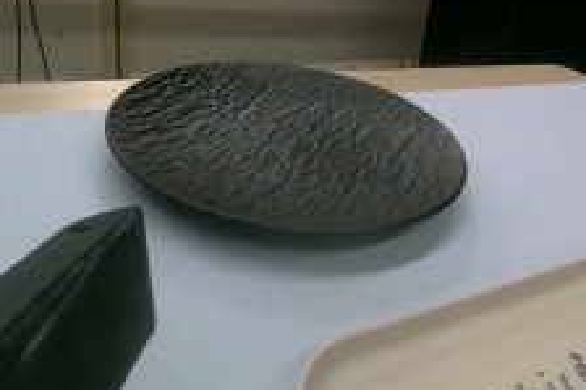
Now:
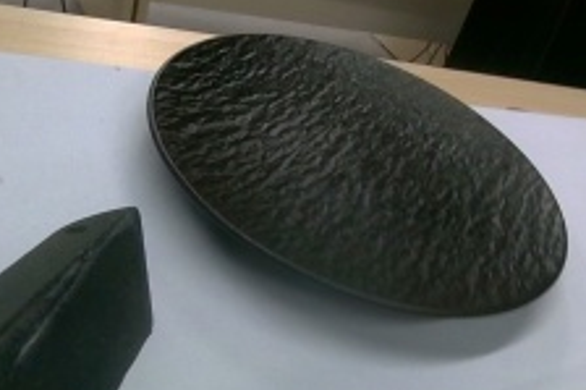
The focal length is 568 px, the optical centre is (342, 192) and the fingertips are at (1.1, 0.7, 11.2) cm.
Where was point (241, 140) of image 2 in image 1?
[187, 144]
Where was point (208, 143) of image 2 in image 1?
[158, 148]
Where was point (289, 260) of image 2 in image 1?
[222, 213]
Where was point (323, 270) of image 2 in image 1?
[251, 217]
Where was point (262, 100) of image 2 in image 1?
[204, 114]
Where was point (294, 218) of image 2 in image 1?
[230, 190]
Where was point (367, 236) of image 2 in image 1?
[293, 195]
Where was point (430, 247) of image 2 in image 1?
[349, 196]
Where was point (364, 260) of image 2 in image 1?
[289, 210]
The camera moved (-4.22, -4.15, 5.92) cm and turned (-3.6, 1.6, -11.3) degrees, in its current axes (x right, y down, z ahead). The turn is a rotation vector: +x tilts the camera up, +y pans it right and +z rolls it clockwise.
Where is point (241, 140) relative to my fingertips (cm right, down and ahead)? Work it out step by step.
Same point in image 1: (187, 144)
Lens distortion: small
With the camera's turn undone = (187, 144) rotated by (3.6, -1.6, 11.3) degrees = (185, 76)
Shift in y = 76 − 140 = -64 px
Pixels from centre = 76 − 192 = -116 px
Depth = (focal length × move down − pixels from centre × move ahead) ÷ shift = (568 × (-4.15) − (-116) × 5.92) ÷ (-64) = (-2357.2 − (-686.72)) ÷ (-64) = -1670.48 ÷ (-64) = 26.1 cm
Right of the camera = (x − centre x) × depth ÷ focal length = (241 − 342) × 26.1 ÷ 568 = -4.6 cm
Down from the camera = (y − centre y) × depth ÷ focal length = (140 − 192) × 26.1 ÷ 568 = -2.4 cm
From the fingertips = (right, down, depth) − fingertips = (-4.6, -2.4, 26.1) − (1.1, 0.7, 11.2) = (-5.7, -3.1, 14.9) cm
Between the fingers? no
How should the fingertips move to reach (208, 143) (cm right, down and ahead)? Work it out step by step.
Same point in image 1: (158, 148)
Lens distortion: small
With the camera's turn undone = (158, 148) rotated by (3.6, -1.6, 11.3) degrees = (155, 74)
Shift in y = 74 − 143 = -69 px
Pixels from centre = 74 − 192 = -118 px
Depth = (focal length × move down − pixels from centre × move ahead) ÷ shift = (568 × (-4.15) − (-118) × 5.92) ÷ (-69) = (-2357.2 − (-698.56)) ÷ (-69) = -1658.64 ÷ (-69) = 24.0 cm
Right of the camera = (x − centre x) × depth ÷ focal length = (208 − 342) × 24.0 ÷ 568 = -5.7 cm
Down from the camera = (y − centre y) × depth ÷ focal length = (143 − 192) × 24.0 ÷ 568 = -2.1 cm
From the fingertips = (right, down, depth) − fingertips = (-5.7, -2.1, 24.0) − (1.1, 0.7, 11.2) = (-6.8, -2.8, 12.8) cm
Between the fingers? no
